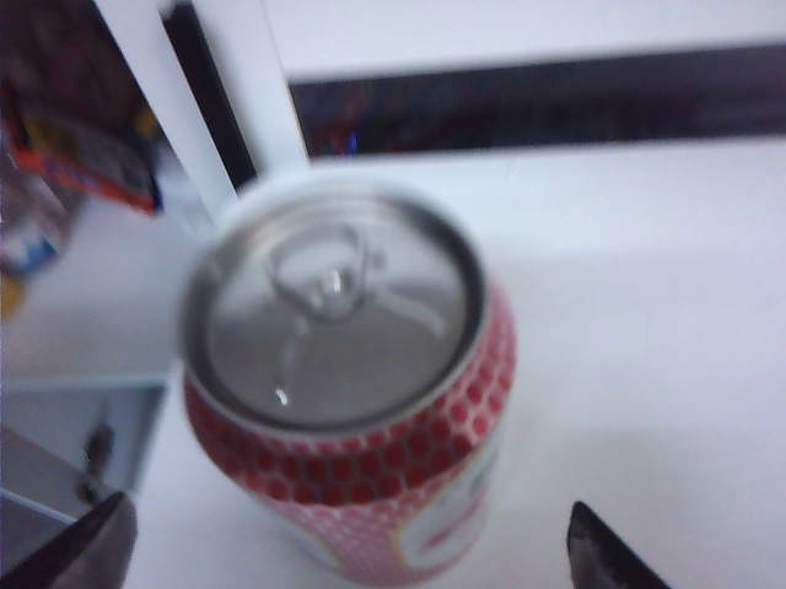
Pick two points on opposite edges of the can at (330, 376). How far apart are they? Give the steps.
Physical span: about 5.9 cm
Edge pixels: (182, 344), (502, 415)
Span in the image = sqrt((502 - 182)^2 + (415 - 344)^2) = 328 px
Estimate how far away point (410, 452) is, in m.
0.09
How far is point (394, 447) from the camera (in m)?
0.09
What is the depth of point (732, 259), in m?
0.24
